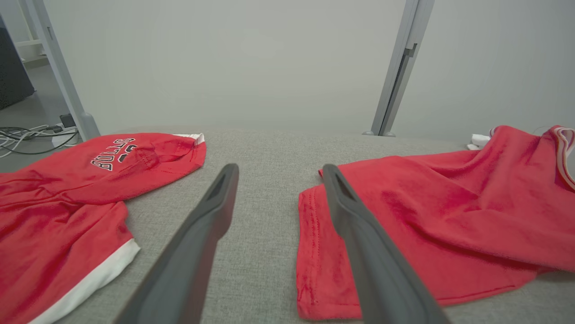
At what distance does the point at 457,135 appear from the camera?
69.4 centimetres

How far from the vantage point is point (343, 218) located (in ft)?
0.26

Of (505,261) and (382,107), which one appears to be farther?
(382,107)

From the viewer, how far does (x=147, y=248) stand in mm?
190

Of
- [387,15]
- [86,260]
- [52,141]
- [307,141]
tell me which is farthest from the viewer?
[52,141]

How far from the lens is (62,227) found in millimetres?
179

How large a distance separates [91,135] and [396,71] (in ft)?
3.48

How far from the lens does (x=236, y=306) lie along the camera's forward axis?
15.6cm

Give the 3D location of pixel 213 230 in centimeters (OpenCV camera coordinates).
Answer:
(-2.4, 2.5, 7.2)

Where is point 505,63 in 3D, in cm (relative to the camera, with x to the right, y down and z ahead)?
(60.0, -25.2, 56.9)

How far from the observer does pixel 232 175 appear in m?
0.09

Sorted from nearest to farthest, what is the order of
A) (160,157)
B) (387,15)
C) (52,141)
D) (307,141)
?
(160,157), (307,141), (387,15), (52,141)

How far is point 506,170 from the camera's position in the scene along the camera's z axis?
25.6cm

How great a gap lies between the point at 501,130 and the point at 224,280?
16.75 inches

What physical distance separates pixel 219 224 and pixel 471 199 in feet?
0.85

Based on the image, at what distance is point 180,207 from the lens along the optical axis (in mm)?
231

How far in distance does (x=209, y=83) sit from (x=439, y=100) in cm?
69.1

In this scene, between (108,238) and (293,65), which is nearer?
(108,238)

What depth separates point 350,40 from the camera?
576 mm

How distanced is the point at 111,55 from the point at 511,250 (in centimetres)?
93.0

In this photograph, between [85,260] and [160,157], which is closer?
[85,260]

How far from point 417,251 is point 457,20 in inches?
25.22

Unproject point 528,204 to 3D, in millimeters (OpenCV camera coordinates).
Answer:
(259, 52, 220)
